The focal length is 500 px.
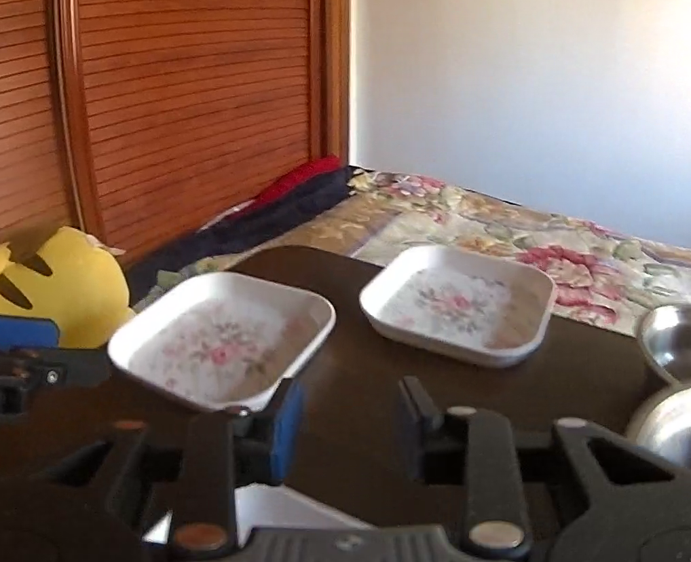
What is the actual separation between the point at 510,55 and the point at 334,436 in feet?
6.45

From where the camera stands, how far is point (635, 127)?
1678 millimetres

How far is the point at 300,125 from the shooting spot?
1.29 m

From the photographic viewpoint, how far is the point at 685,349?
33.2cm

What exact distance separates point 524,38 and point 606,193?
716 millimetres

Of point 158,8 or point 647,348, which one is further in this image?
point 158,8

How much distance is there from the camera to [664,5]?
4.611 feet

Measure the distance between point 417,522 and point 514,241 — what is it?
1.04 meters

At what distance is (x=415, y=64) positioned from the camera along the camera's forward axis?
6.830 feet

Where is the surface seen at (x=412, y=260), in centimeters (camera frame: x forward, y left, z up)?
(47.5, -6.3, 2.0)

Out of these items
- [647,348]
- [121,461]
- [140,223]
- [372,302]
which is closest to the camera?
[121,461]

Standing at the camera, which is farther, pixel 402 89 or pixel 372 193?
pixel 402 89

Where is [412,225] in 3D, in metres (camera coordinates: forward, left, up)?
(1.219, -0.163, 0.135)

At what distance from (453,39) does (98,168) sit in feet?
5.44

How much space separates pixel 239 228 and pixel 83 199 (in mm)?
351

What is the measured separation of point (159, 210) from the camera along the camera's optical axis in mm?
975

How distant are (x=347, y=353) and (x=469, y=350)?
0.09 metres

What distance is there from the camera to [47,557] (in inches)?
1.83

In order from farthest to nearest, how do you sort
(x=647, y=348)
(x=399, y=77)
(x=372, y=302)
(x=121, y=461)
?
(x=399, y=77) → (x=372, y=302) → (x=647, y=348) → (x=121, y=461)

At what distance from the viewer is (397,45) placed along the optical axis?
2085 millimetres

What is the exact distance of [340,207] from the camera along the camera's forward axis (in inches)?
49.57

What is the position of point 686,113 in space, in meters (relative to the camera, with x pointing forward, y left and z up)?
(1.534, -1.311, 0.638)

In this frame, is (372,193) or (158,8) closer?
(158,8)
